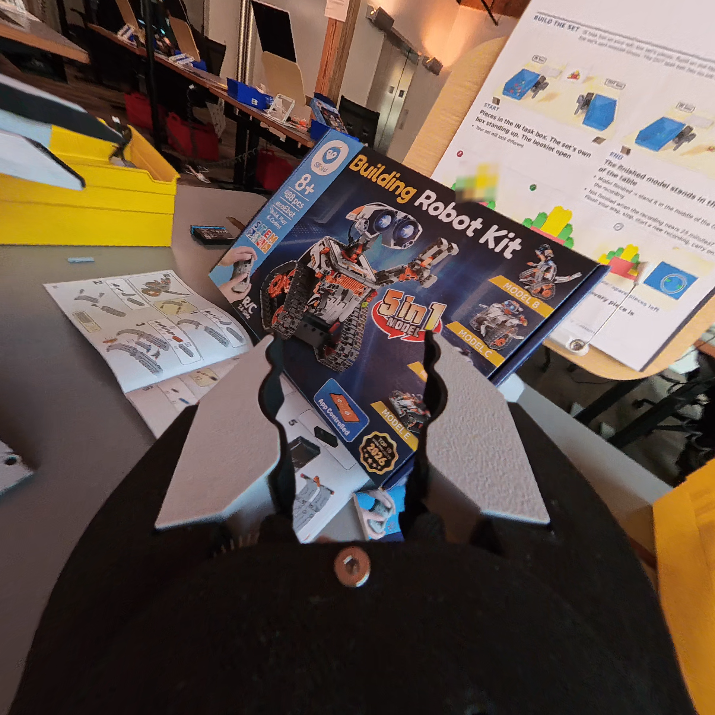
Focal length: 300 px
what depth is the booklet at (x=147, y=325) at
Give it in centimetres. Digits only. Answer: 29.5
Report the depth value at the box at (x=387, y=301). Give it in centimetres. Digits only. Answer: 25.7
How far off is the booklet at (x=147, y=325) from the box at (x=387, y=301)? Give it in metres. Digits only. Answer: 0.235
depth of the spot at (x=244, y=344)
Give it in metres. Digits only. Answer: 0.329
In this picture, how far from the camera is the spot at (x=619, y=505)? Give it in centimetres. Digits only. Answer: 34.7
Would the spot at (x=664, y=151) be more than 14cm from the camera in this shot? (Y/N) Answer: Y
